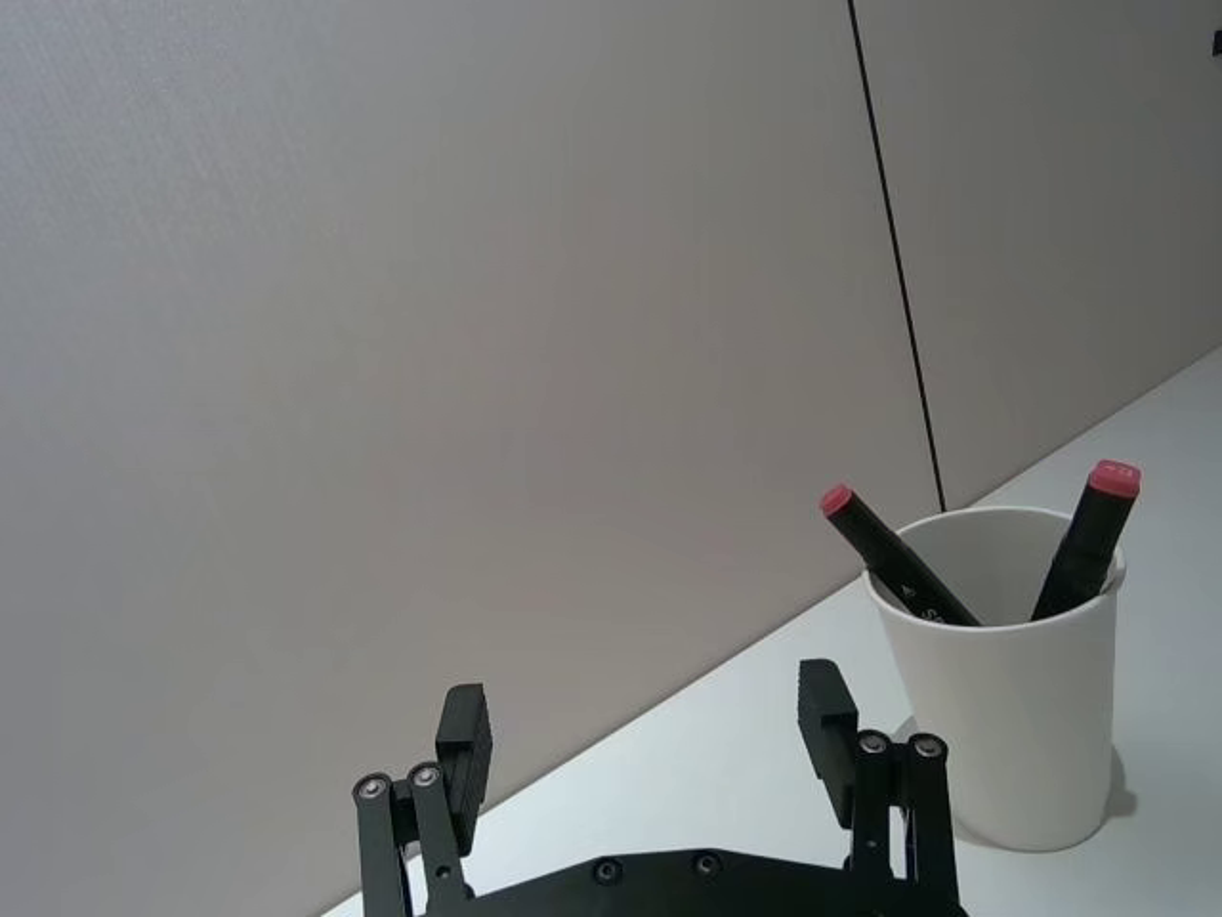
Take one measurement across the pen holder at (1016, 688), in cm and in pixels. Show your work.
Real span ~ 13.0 cm
Opposite edges: (976, 833), (998, 507)
Apparent span = sqrt((998 - 976)**2 + (833 - 507)**2) = 327 px
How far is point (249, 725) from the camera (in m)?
0.328
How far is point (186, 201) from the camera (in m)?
0.294
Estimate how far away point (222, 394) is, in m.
0.308
